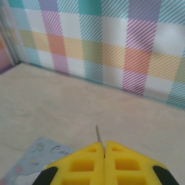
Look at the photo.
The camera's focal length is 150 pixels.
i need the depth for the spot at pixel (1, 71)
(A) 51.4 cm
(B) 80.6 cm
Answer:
(B)
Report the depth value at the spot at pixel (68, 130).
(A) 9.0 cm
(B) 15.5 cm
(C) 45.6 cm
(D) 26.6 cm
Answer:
(C)
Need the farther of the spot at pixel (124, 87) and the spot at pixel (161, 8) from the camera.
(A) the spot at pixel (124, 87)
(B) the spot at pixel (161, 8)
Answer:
(A)
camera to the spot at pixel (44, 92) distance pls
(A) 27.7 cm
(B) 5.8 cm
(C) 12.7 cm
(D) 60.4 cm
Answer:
(D)
